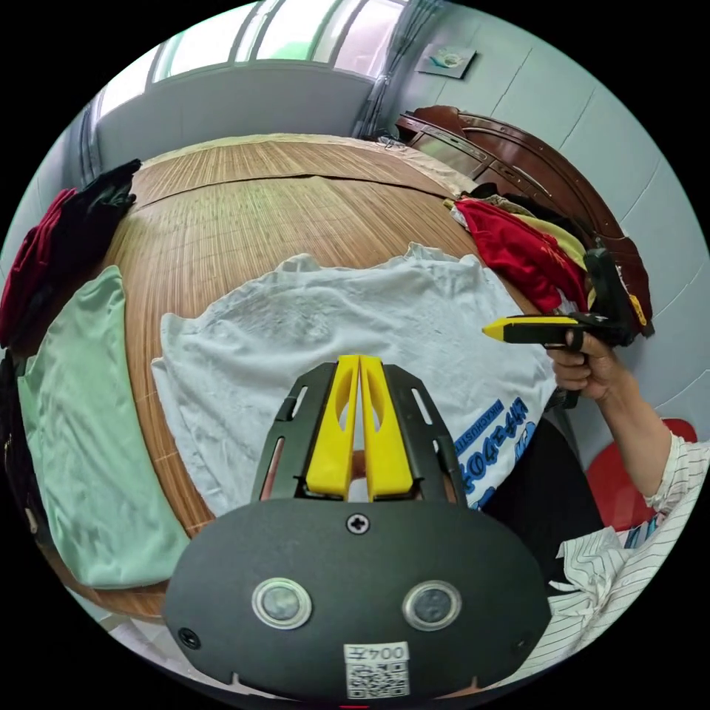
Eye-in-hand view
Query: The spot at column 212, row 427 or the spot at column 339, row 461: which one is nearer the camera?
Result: spot at column 339, row 461
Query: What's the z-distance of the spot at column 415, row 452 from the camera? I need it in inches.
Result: 2.8
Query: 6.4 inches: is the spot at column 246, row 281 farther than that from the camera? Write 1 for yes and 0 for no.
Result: 1
